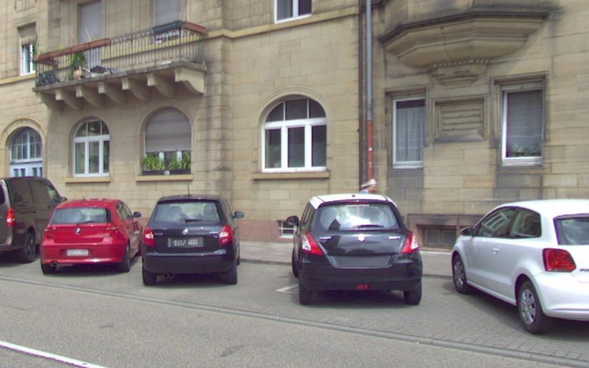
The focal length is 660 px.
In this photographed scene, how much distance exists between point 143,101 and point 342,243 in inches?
437

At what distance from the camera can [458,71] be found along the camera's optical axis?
1419 centimetres

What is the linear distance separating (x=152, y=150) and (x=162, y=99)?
5.01ft

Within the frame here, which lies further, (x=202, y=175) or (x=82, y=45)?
(x=82, y=45)

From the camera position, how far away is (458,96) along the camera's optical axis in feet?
47.4

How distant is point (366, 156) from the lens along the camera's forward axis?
15.5 m

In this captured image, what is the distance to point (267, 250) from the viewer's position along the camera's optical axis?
15746mm

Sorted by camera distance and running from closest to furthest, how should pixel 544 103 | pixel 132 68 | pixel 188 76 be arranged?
pixel 544 103
pixel 188 76
pixel 132 68

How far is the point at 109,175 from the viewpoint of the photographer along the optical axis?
19.6 m

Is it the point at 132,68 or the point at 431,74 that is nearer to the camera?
the point at 431,74

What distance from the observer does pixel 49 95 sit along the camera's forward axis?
20.1m

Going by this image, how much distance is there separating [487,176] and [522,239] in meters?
5.82

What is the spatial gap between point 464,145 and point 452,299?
5090 millimetres

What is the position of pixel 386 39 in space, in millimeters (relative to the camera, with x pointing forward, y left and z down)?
(14965, -1939, -3068)

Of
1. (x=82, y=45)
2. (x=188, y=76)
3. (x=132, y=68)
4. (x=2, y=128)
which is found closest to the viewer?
(x=188, y=76)

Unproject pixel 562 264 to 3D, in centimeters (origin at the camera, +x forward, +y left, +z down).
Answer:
(756, -278, 83)

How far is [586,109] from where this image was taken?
43.4 feet

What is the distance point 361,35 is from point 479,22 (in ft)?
10.1

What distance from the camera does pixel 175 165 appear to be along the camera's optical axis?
59.2 feet

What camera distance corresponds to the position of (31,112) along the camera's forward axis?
72.7 ft

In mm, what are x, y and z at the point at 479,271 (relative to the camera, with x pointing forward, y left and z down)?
(9664, -2488, 1175)

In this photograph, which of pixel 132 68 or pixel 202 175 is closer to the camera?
pixel 202 175

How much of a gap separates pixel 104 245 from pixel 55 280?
1.09 m
